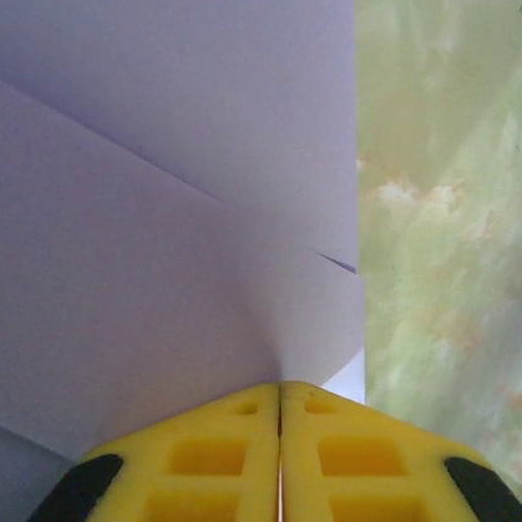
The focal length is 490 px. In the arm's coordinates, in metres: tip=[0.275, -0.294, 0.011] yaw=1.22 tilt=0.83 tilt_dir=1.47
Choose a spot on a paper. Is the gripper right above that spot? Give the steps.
Paper: pixel (67, 294)
Spot straight below the gripper: (279, 375)
Gap right in the image ~ -0.038 m
Gap up in the image ~ 0.032 m
Image right, in the arm's axes = (cos(yaw), sin(yaw)) = (cos(1.22), sin(1.22)) = (0.344, 0.939)
Image up, in the arm's axes = (-sin(yaw), cos(yaw)) = (-0.939, 0.344)
Move = gap right * image right + gap up * image up = -0.038 * (0.344, 0.939) + 0.032 * (-0.939, 0.344) = (-0.043, -0.025) m
Target = tip + move = (0.275, -0.294) + (-0.043, -0.025) = (0.232, -0.319) m
Distance to move = sqrt((-0.043)**2 + (-0.025)**2) = 0.050 m
Lined up (within 0.02 m)? 0.050 >= 0.02, so no
